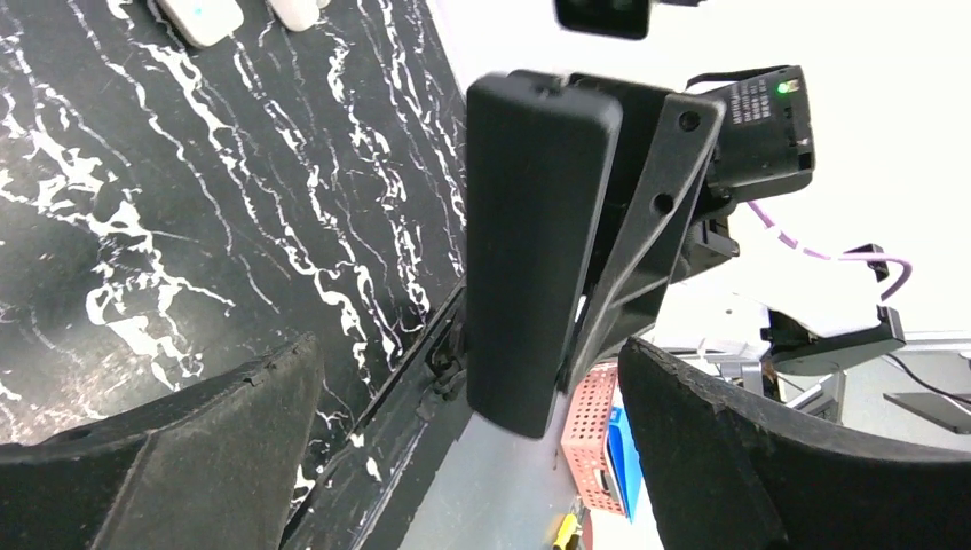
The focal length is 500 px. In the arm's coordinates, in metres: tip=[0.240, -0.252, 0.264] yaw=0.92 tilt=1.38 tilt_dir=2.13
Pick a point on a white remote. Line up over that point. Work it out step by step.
White remote: pixel (207, 25)
Going straight down, the gripper lands at: (67, 374)
Offset right in the image ≈ 0.023 m
Offset up in the image ≈ 0.237 m
Image right, in the arm's axes = (cos(yaw), sin(yaw)) = (cos(0.92), sin(0.92)) = (0.606, 0.796)
Image up, in the arm's axes = (-sin(yaw), cos(yaw)) = (-0.796, 0.606)
Move = offset right * image right + offset up * image up = 0.023 * (0.606, 0.796) + 0.237 * (-0.796, 0.606) = (-0.175, 0.162) m
Target = tip + move = (0.240, -0.252) + (-0.175, 0.162) = (0.065, -0.090) m
Length of the move = sqrt((-0.175)^2 + 0.162^2) = 0.238 m
Lined up to begin with (within 0.02 m)? 0.238 >= 0.02, so no
